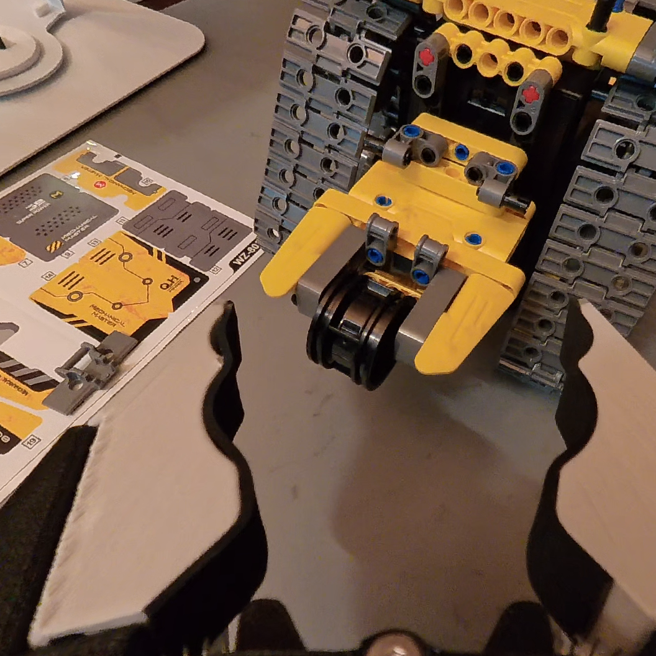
Depth ordering question: the point at x=425, y=545 in front of the point at x=156, y=492 relative to the camera? (Y/N)
N

Distance from camera to the point at x=238, y=519: does it exceed 10 centimetres? (Y/N)
N

the depth at the point at x=534, y=440?
18.7 centimetres

depth check: the point at x=569, y=61 vs the point at x=464, y=543, which is farther
the point at x=464, y=543

Tell me the distance from the camera to the point at x=637, y=247.
14.4 centimetres

